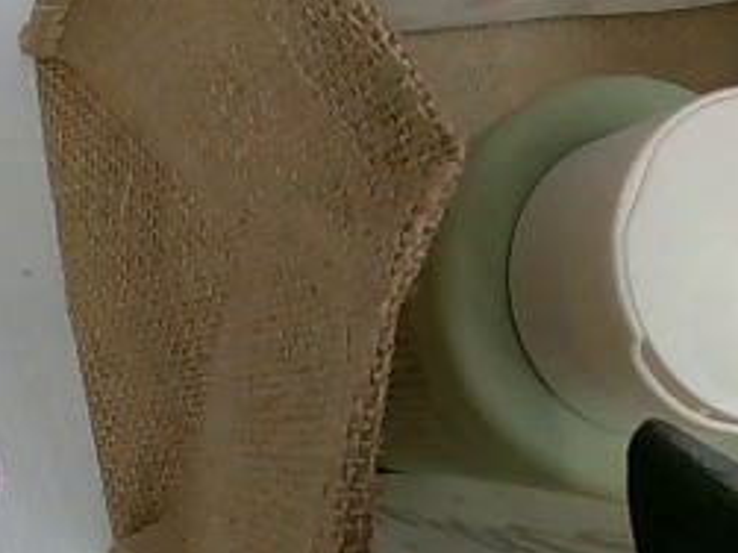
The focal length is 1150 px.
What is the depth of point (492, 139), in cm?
18.2
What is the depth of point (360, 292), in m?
0.15
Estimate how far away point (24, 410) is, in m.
0.28
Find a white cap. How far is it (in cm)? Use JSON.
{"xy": [718, 260], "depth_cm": 15.1}
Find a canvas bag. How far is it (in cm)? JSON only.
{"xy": [254, 139], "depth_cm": 19.6}
